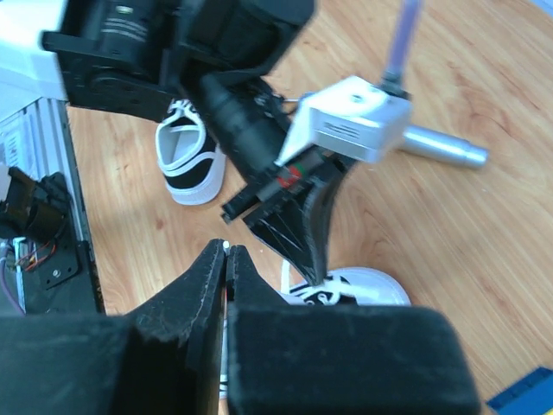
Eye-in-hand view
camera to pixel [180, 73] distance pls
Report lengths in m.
0.250 meters.
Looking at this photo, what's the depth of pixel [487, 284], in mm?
410 millimeters.
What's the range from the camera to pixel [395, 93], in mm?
214 millimeters.
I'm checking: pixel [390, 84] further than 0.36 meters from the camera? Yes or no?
No.
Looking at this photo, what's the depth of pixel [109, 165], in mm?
599 millimeters.
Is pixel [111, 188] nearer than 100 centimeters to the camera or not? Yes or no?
Yes.
